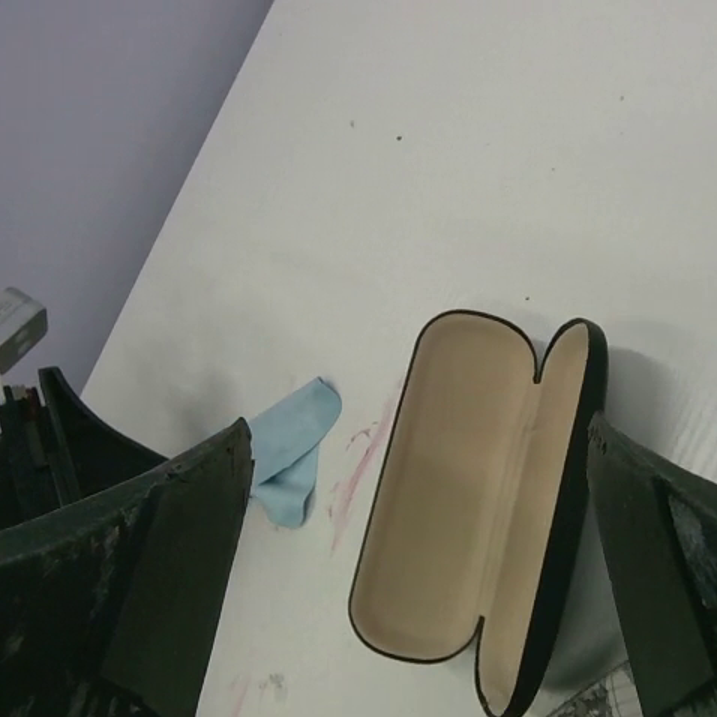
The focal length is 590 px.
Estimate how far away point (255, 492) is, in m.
0.369
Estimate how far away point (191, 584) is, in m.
0.112
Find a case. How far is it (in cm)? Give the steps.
Position in the image: (473, 533)
Edge pixels: (442, 660), (523, 335)
Span in the image = sqrt((523 - 442)^2 + (660 - 335)^2) = 335 px
Physical span ≈ 14.8 cm
Depth = focal length * physical span / span in the image = 590 * 14.8 / 335 = 26.1 cm
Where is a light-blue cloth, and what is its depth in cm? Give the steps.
Position in the image: (290, 431)
Edge pixels: (264, 509), (305, 385)
Span in the image = sqrt((305 - 264)^2 + (509 - 385)^2) = 131 px
Physical span ≈ 8.1 cm
Depth = focal length * physical span / span in the image = 590 * 8.1 / 131 = 36.5 cm
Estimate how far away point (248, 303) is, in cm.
45.8
